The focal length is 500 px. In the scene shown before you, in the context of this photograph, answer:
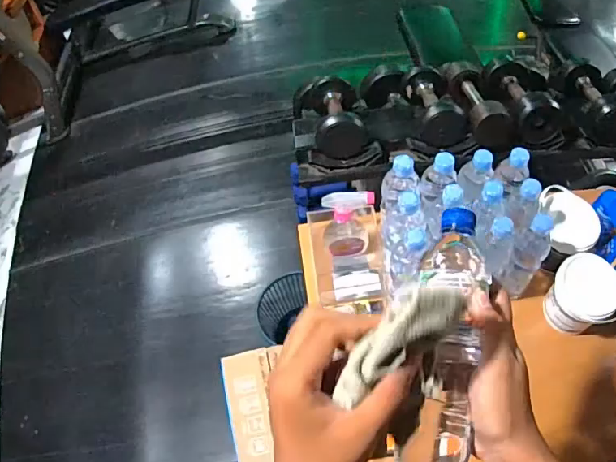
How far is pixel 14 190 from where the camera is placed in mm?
2310

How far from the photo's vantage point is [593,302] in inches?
29.72

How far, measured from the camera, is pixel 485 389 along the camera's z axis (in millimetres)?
337

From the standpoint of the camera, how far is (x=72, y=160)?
91.03 inches

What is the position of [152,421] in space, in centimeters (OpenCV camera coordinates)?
(-57.2, 64.7, 162.2)

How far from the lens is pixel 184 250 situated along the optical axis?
194.4 cm

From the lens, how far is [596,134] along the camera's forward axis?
1023mm

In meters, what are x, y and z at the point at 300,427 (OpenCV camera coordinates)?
(-0.007, 0.126, 0.305)

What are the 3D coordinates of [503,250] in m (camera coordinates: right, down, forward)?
(0.319, 0.025, 0.778)

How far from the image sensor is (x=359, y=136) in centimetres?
100.8

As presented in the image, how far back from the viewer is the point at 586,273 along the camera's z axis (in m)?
0.77

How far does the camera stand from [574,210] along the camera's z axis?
33.22 inches
